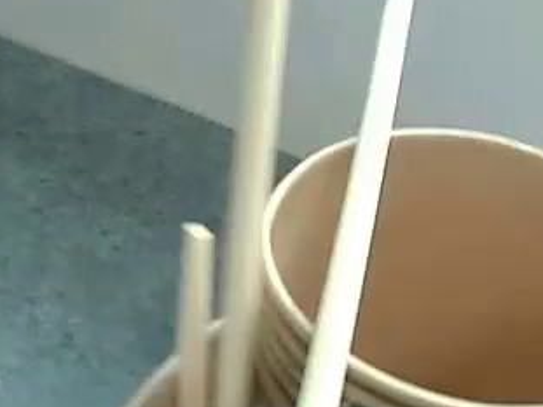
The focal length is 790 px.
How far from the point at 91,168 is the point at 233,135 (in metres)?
0.110

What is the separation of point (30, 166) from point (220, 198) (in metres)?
0.141

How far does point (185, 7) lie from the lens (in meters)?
0.550

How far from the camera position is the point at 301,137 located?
53.9cm

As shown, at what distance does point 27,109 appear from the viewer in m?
0.636

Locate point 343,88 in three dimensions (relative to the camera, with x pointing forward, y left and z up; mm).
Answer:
(501, -44, 71)

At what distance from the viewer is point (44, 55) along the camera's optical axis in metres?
0.693

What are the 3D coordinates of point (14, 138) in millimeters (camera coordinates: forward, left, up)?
(592, 192, 48)

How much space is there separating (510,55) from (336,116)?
0.395 ft

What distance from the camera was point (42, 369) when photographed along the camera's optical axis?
38.6cm

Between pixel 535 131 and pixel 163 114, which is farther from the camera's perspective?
pixel 163 114

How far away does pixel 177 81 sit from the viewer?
58.8 centimetres

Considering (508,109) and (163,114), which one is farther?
(163,114)

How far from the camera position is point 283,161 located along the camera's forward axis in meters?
0.553

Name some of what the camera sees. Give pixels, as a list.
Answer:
- paper cups (479, 304)
- wooden chopsticks (262, 198)

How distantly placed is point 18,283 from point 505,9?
0.303 m

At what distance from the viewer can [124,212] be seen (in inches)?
20.14
